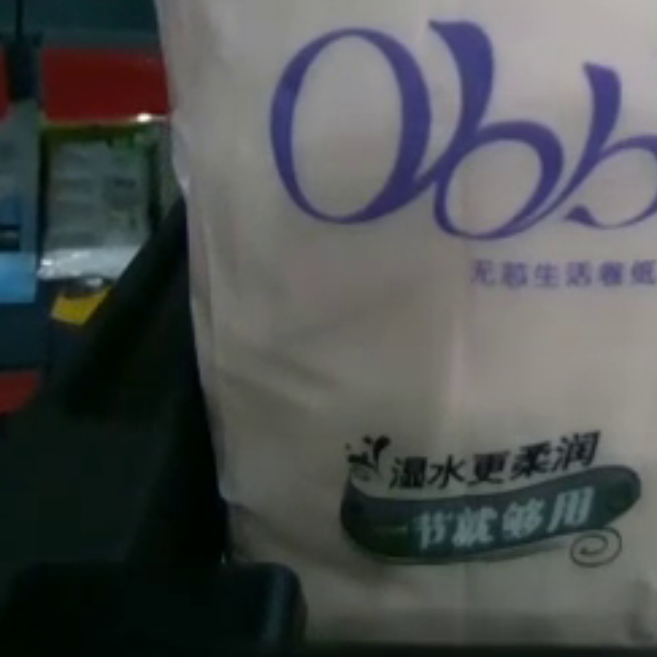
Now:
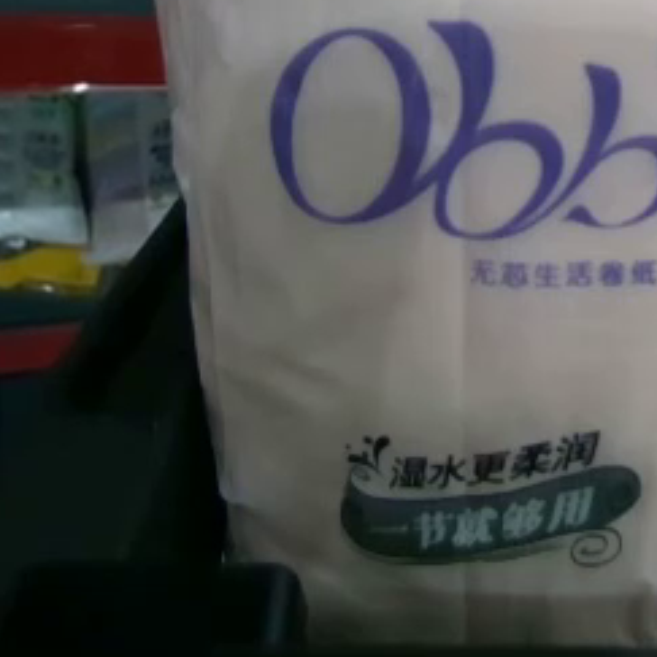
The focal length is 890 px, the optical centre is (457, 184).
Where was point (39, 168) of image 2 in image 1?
[116, 211]
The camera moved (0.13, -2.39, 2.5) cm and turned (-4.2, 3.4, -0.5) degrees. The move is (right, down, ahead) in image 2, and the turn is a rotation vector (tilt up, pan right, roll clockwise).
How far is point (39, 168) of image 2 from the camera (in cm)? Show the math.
Same point in image 1: (116, 211)
Lens distortion: small
With the camera's turn undone = (116, 211) rotated by (4.2, -3.4, 0.5) degrees = (54, 142)
Disparity in y = 142 − 168 = -26 px
Pixels from centre = 142 − 184 = -42 px
Depth = (focal length × move down − pixels from centre × move ahead) ÷ disparity = (890 × (-2.39) − (-42) × 2.5) ÷ (-26) = (-2127.1 − (-105)) ÷ (-26) = -2022.1 ÷ (-26) = 77.8 cm
